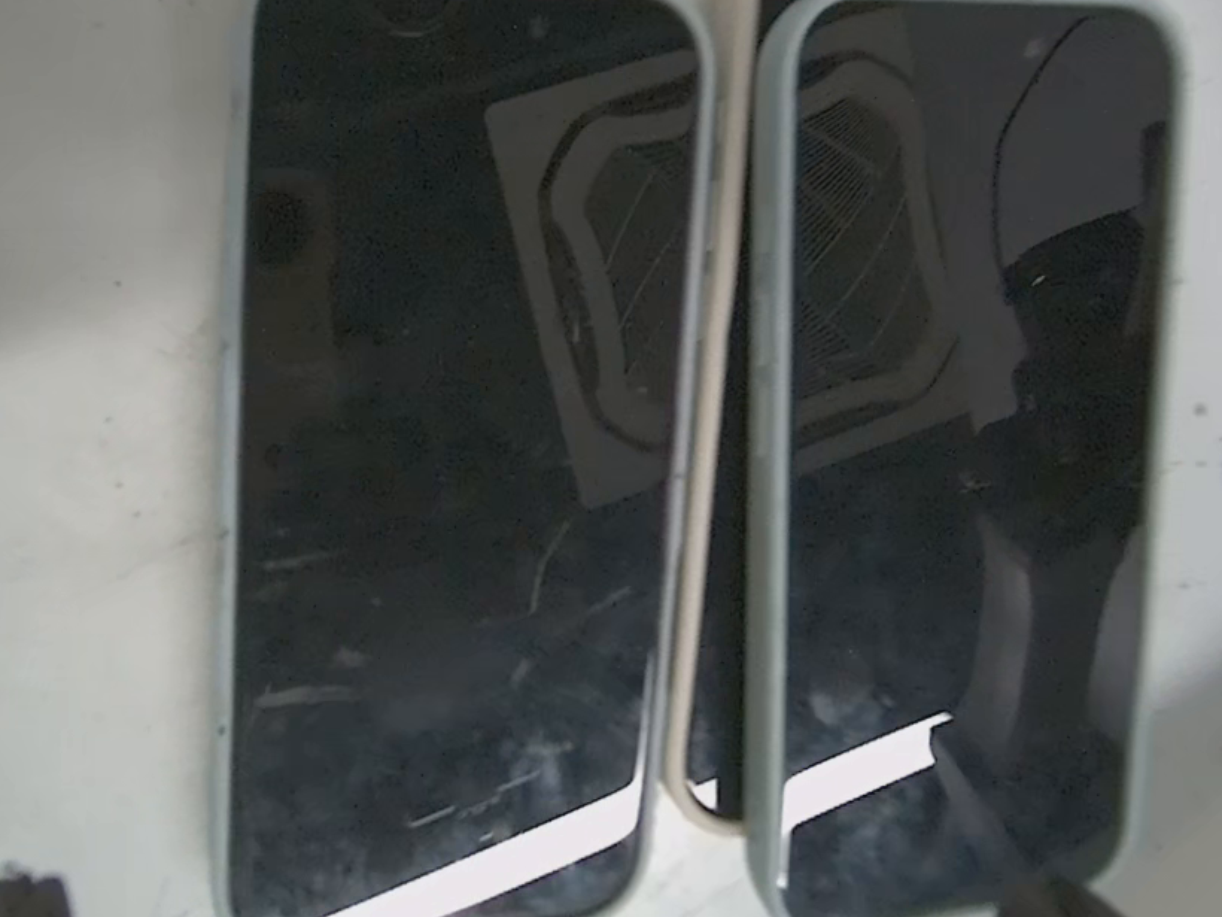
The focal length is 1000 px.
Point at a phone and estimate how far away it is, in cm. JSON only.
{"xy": [473, 185], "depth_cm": 14.9}
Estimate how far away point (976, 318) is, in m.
0.165
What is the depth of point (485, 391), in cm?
15.3
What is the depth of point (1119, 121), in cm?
16.7
